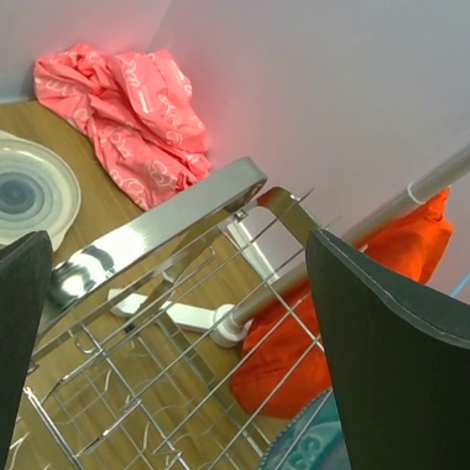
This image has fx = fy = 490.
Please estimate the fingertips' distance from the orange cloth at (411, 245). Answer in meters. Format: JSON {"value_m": 0.397}
